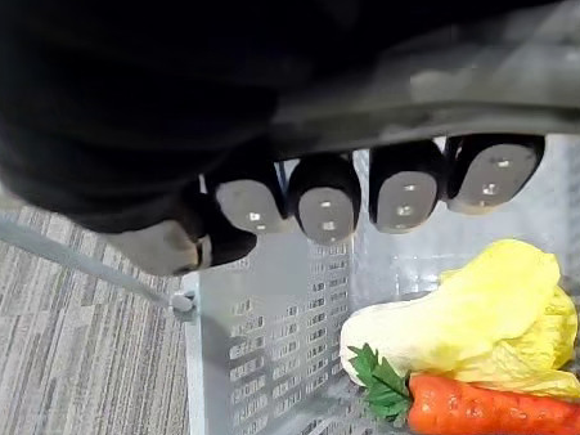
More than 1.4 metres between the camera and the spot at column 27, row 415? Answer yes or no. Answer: no
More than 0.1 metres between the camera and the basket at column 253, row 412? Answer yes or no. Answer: yes
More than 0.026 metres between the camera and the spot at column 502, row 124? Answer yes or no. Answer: yes
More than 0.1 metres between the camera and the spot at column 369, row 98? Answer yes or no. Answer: no
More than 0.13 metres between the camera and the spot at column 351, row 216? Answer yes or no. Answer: no
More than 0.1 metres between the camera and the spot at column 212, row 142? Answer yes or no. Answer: no
